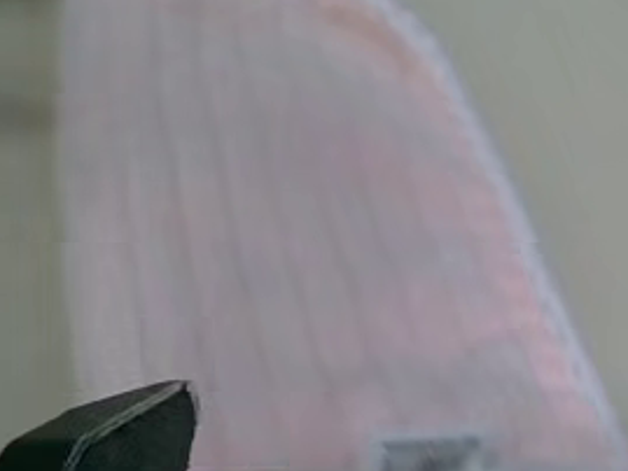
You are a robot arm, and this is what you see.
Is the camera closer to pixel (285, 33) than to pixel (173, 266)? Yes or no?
No

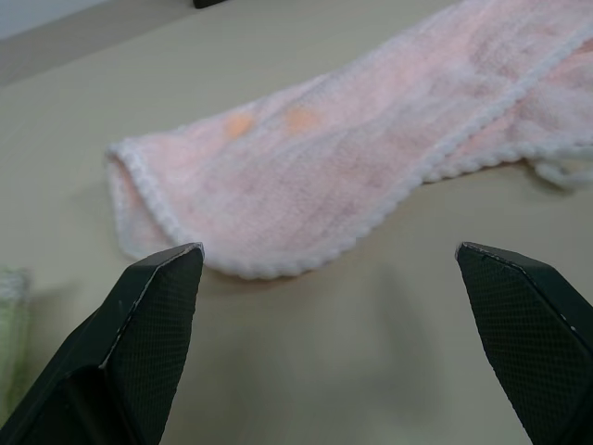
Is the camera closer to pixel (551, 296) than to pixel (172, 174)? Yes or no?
Yes

